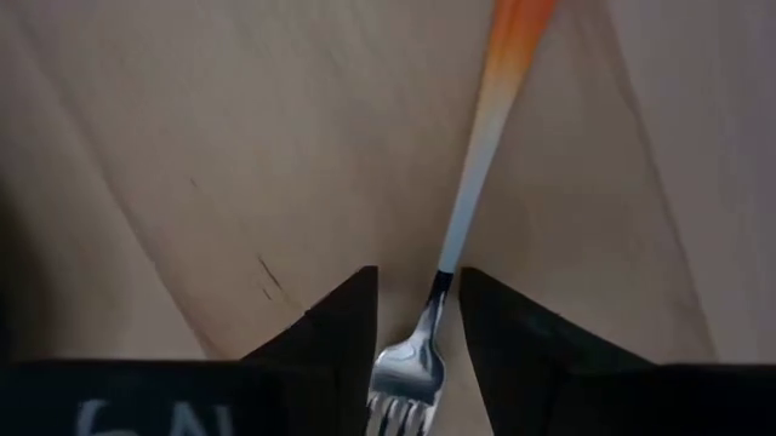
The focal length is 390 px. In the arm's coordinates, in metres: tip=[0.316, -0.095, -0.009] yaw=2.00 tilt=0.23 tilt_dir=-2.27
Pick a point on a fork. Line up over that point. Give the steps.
Fork: pixel (408, 369)
Going straight down, the gripper lands at: (427, 285)
Error right in the picture ≈ -0.005 m
Error up in the picture ≈ -0.026 m
Picture right, in the arm's axes = (cos(yaw), sin(yaw)) = (cos(2.00), sin(2.00)) = (-0.416, 0.909)
Picture up, in the arm's axes = (-sin(yaw), cos(yaw)) = (-0.909, -0.416)
Move = error right × picture right + error up × picture up = -0.005 × (-0.416, 0.909) + (-0.026) × (-0.909, -0.416) = (0.026, 0.006) m
New position = tip + move = (0.316, -0.095) + (0.026, 0.006) = (0.342, -0.089) m
Length of the move = √(0.026² + 0.006²) = 0.027 m
Lined up already (within 0.02 m)? 0.027 ≥ 0.02, so no
